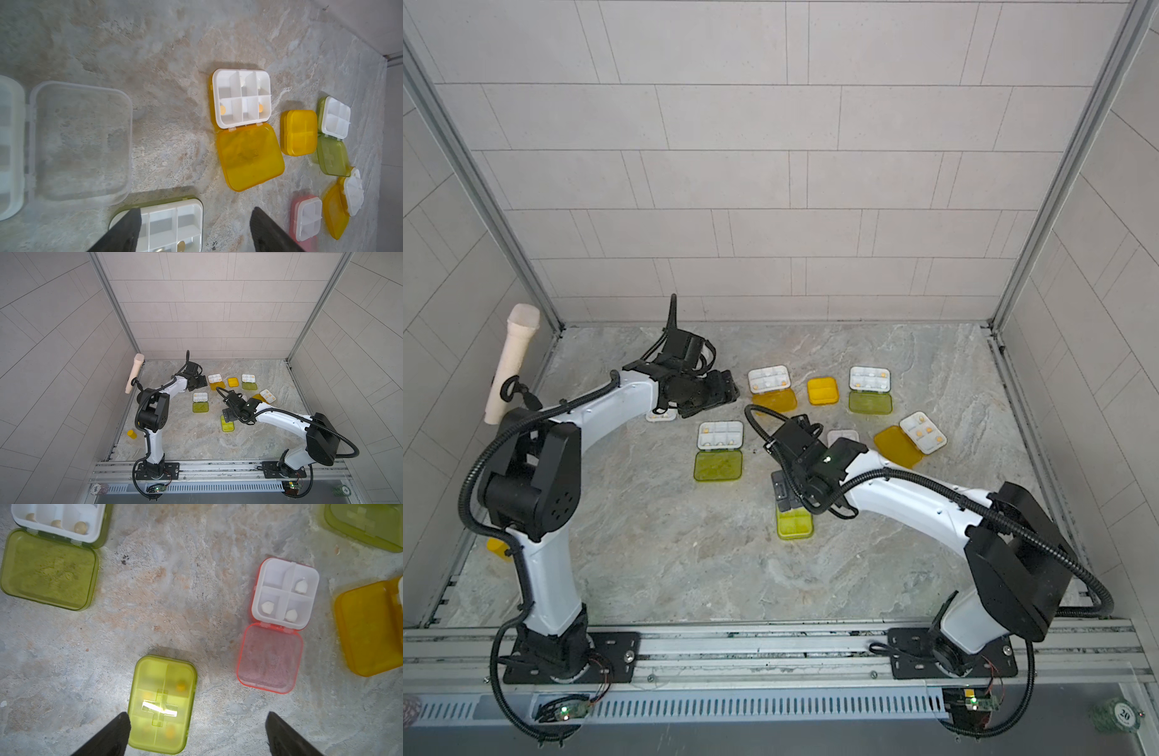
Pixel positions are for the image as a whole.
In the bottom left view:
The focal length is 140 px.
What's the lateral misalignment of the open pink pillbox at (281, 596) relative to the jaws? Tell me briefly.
About 0.100 m to the right.

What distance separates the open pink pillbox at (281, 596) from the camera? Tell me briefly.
Close to 0.166 m.

